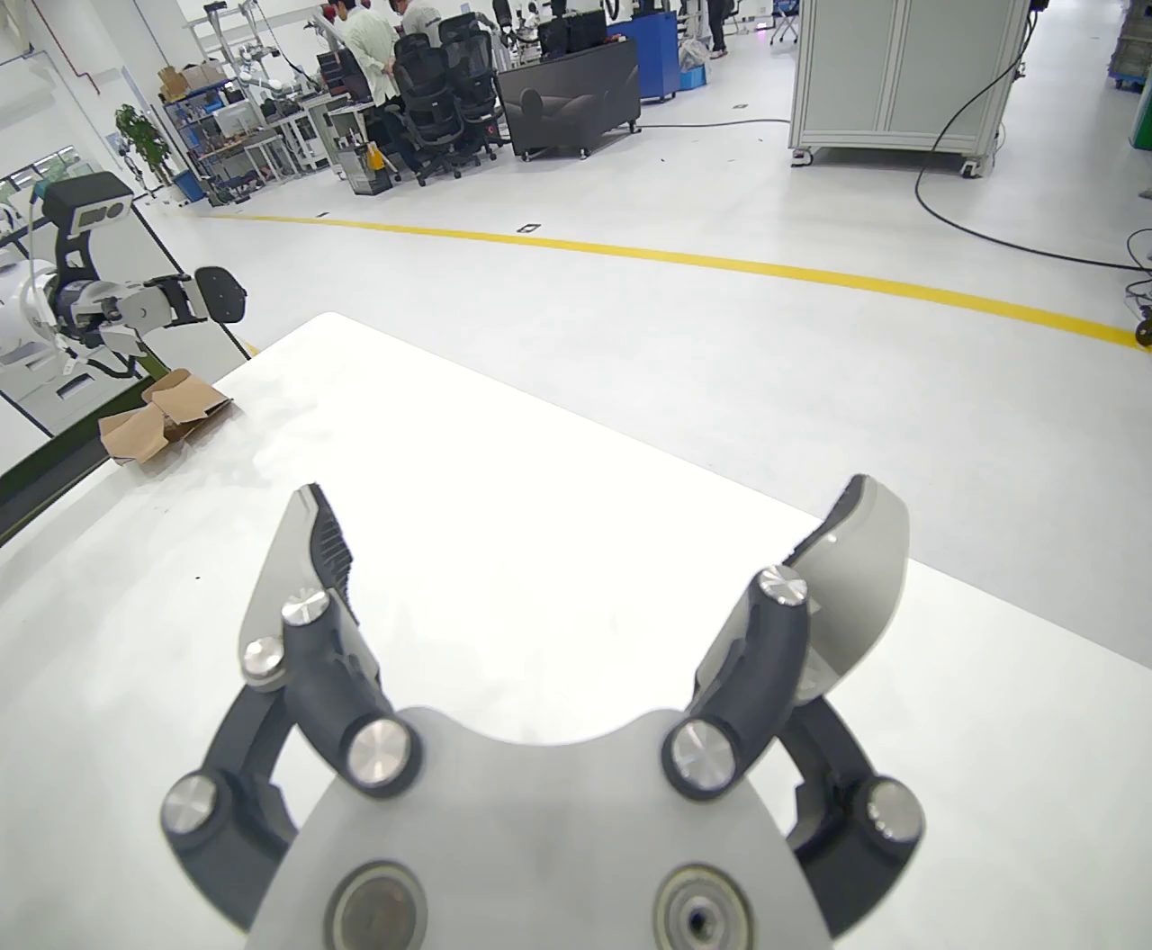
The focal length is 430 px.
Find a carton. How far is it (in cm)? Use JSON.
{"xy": [182, 400], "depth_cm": 49.3}
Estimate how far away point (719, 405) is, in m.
1.26
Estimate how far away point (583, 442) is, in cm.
39.9
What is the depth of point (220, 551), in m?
0.39
